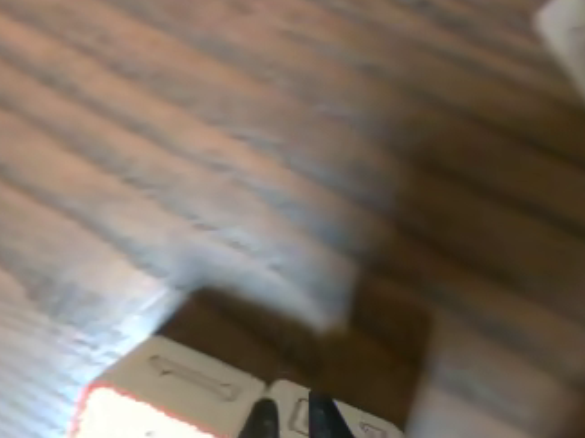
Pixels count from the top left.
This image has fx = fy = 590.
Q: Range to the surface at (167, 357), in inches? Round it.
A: 5 in
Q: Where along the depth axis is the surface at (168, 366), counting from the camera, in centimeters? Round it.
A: 12 cm
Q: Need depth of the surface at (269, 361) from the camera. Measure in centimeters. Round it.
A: 13 cm
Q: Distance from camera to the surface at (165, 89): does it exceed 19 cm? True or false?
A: False
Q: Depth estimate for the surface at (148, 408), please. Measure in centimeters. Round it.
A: 10 cm
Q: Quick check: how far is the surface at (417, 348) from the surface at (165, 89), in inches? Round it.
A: 3 in
